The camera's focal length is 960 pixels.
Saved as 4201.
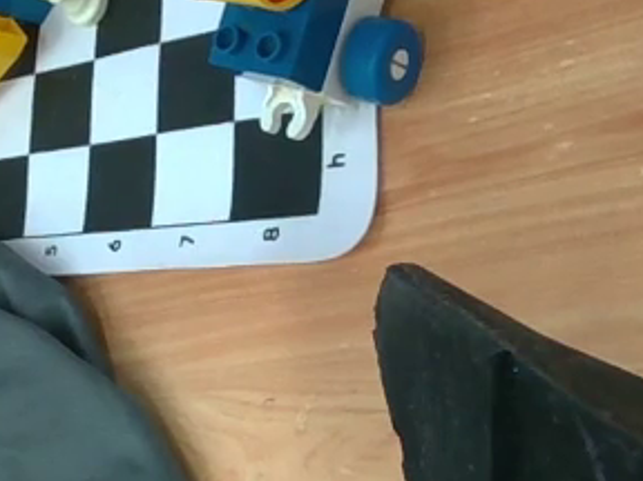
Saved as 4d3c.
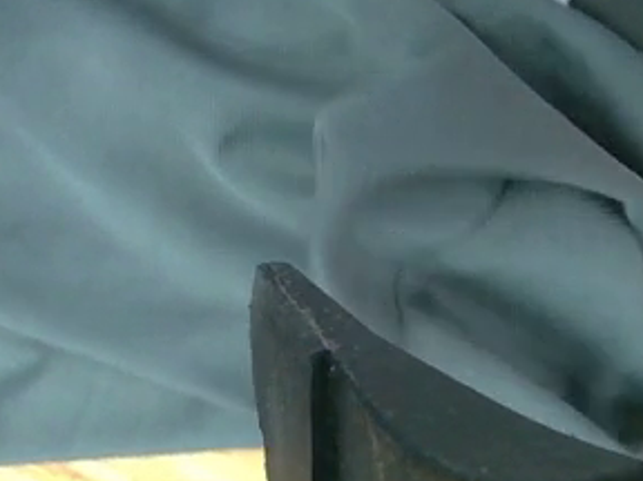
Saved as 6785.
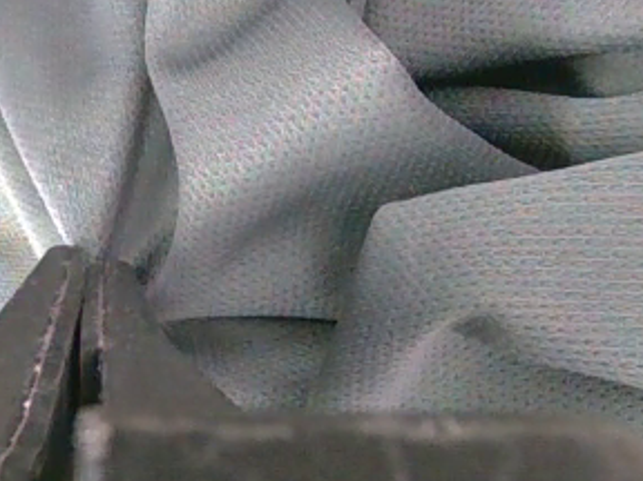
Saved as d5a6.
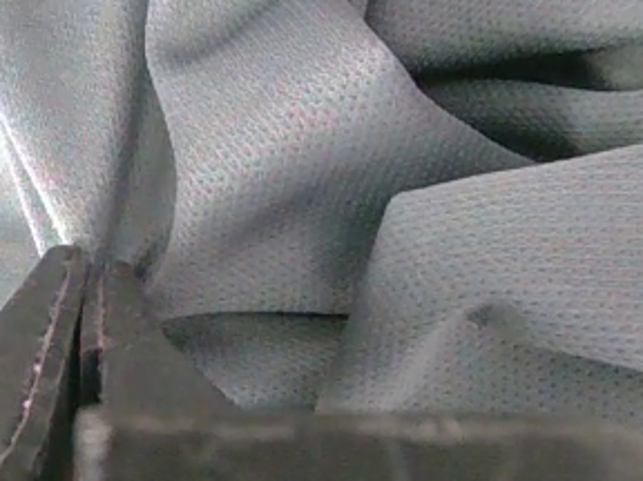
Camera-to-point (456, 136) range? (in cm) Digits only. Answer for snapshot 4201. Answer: 30.2
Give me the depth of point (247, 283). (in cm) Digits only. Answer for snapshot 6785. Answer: 14.7
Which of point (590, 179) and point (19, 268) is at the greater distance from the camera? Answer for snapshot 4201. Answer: point (19, 268)
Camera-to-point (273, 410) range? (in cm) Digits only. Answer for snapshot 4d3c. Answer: 12.7
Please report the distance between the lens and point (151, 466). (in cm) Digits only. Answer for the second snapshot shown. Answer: 34.2
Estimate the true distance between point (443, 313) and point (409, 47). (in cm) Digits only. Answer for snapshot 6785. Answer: 4.7
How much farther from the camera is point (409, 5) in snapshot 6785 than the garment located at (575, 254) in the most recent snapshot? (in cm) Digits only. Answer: 2.9
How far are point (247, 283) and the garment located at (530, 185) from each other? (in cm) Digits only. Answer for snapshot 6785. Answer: 4.4
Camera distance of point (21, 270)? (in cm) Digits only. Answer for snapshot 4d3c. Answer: 31.4
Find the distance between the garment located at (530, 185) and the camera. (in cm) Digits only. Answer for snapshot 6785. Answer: 13.1
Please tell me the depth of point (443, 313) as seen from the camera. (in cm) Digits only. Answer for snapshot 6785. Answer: 13.0
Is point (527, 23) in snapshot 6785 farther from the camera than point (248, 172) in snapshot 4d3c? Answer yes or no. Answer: no
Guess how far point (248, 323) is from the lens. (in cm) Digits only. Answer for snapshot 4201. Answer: 33.3
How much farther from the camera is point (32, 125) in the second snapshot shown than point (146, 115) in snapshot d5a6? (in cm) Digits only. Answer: 14.9
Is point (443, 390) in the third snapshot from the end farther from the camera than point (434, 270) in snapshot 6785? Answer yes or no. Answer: no
